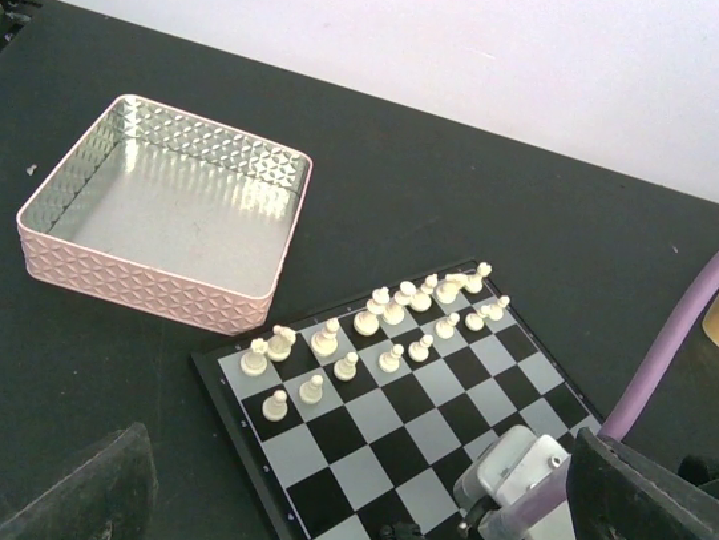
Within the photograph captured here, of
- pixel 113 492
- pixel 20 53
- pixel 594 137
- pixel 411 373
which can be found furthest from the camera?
pixel 594 137

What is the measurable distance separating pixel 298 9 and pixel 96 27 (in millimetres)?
225

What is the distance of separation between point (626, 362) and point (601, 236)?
0.612 feet

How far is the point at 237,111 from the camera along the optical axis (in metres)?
0.557

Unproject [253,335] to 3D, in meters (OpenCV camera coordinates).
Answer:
(-0.077, 0.048, 0.375)

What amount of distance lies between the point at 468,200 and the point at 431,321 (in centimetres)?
20.8

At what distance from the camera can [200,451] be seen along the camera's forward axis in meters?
0.322

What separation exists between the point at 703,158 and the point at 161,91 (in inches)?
29.79

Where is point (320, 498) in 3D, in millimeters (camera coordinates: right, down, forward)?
(-23, 138, 311)

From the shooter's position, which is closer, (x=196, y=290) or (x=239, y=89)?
(x=196, y=290)

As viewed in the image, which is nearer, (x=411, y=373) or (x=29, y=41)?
(x=411, y=373)

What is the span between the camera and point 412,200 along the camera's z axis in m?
0.552

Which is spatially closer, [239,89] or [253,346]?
[253,346]

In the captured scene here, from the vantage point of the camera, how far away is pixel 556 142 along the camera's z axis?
2.469 ft

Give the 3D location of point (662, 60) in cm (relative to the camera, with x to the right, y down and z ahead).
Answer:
(38.4, -26.5, 65.8)

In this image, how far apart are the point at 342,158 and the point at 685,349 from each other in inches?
16.24

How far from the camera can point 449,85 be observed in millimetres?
687

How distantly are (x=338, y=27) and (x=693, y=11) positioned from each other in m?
0.418

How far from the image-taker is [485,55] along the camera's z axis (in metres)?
0.654

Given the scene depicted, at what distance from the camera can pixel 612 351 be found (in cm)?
50.1

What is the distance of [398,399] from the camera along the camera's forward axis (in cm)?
37.1

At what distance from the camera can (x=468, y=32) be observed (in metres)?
0.632

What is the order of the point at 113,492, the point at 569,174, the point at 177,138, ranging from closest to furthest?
1. the point at 113,492
2. the point at 177,138
3. the point at 569,174
